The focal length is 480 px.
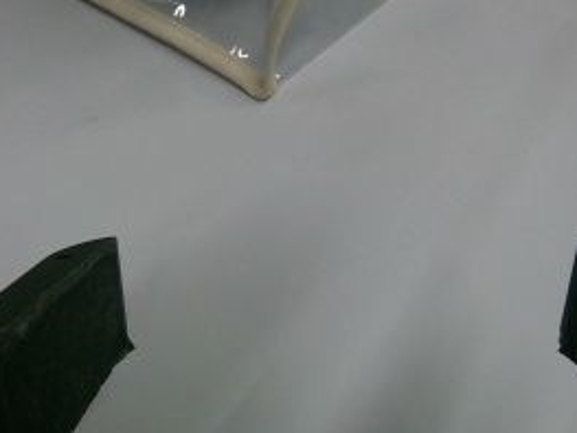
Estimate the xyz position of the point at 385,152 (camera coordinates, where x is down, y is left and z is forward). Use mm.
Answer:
(-26, -40, 196)

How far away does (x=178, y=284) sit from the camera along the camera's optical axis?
0.150 m

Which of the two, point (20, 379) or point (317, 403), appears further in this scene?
point (317, 403)

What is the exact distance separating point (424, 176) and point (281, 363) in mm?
97

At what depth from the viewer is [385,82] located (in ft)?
0.733

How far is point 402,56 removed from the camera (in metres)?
0.238

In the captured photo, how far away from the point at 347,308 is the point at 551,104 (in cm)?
15.9

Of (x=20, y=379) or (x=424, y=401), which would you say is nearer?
(x=20, y=379)

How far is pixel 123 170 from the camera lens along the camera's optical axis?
0.175 metres

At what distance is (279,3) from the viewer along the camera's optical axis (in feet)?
0.615

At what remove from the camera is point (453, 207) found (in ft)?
0.601

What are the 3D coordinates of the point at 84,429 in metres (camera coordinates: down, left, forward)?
(0.055, 0.053, 0.123)

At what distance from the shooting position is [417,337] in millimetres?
149

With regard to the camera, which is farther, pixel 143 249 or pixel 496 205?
pixel 496 205

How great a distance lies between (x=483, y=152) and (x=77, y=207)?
163 mm

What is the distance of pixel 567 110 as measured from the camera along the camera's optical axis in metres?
0.228

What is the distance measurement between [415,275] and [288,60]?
0.394 feet
